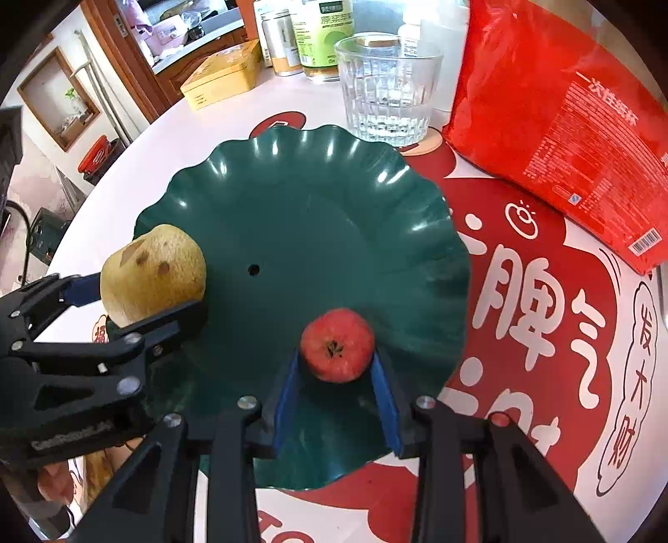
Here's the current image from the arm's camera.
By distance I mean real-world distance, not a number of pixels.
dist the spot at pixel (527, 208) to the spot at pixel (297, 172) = 0.186 metres
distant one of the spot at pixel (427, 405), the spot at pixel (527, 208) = the spot at pixel (527, 208)
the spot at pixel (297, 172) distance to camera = 0.170 metres
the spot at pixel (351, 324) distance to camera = 0.112 metres
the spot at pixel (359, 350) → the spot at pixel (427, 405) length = 0.042 metres
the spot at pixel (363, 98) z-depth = 0.157 metres
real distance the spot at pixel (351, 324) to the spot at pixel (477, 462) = 0.078 metres
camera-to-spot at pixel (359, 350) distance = 0.109 metres
